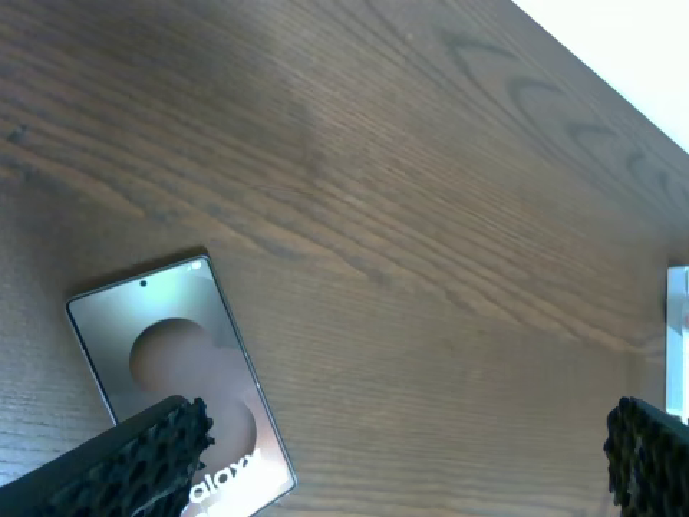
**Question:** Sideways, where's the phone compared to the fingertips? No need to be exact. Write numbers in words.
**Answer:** Left: one hundred forty-seven millimetres

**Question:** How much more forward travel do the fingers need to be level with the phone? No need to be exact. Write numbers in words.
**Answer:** One hundred fifty-four millimetres

